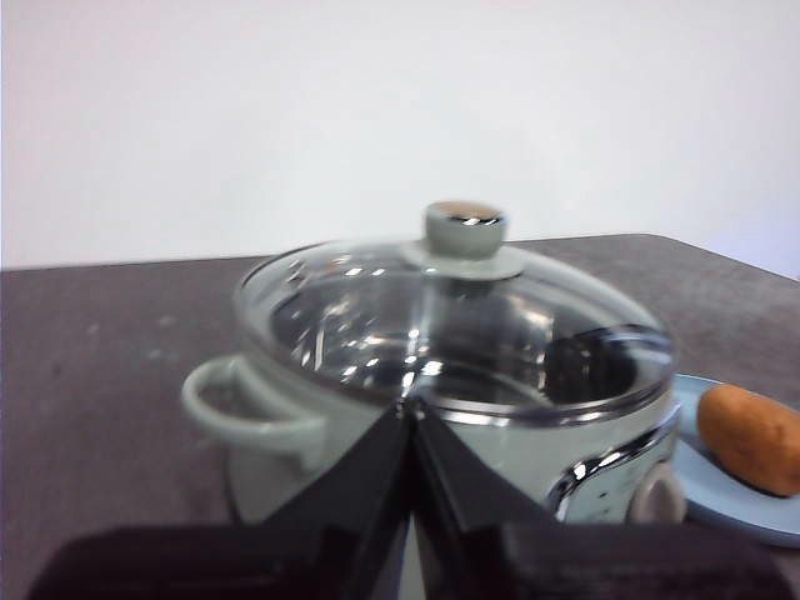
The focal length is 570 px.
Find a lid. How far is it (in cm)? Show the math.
Position in the image: (540, 344)
Edges: (256, 268), (671, 354)
Apparent size = √((671 − 256)² + (354 − 268)²) = 424 px
Physical size ≈ 24.3 cm
Distance from the camera = focal length × physical size ÷ apparent size = 570 × 24.3 ÷ 424 = 32.7 cm
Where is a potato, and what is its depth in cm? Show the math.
Position in the image: (751, 431)
Edges: (738, 476), (767, 398)
Apparent size = √((767 − 738)² + (476 − 398)²) = 83 px
Physical size ≈ 6.2 cm
Distance from the camera = focal length × physical size ÷ apparent size = 570 × 6.2 ÷ 83 = 42.6 cm
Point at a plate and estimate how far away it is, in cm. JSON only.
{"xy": [720, 500], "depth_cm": 40.0}
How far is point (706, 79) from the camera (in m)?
1.043
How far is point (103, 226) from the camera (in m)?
0.715
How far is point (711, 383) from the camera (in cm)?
53.1
